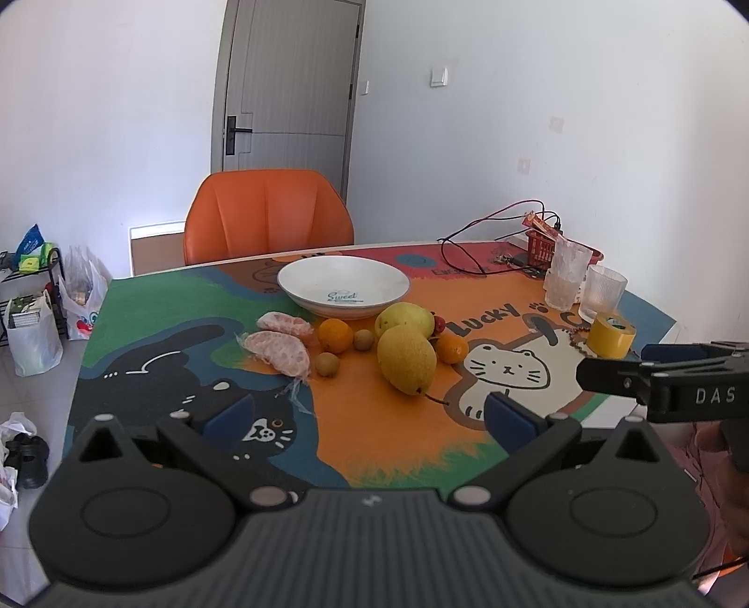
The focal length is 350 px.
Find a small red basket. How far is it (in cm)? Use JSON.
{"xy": [539, 245], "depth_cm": 81.6}
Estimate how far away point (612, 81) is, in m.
0.67
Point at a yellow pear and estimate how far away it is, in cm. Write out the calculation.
Pixel: (407, 358)
Edges: (382, 334), (431, 383)
Size in pixels = sqrt((431 - 382)^2 + (383 - 334)^2) = 69 px
True size: about 7.3 cm
Depth = focal length * true size / size in pixels = 350 * 7.3 / 69 = 37.0 cm
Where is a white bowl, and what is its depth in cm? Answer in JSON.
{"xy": [331, 285], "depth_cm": 57.8}
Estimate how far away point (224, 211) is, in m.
0.86
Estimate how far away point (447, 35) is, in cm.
117.2
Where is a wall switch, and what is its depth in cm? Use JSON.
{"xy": [440, 72], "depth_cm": 126.7}
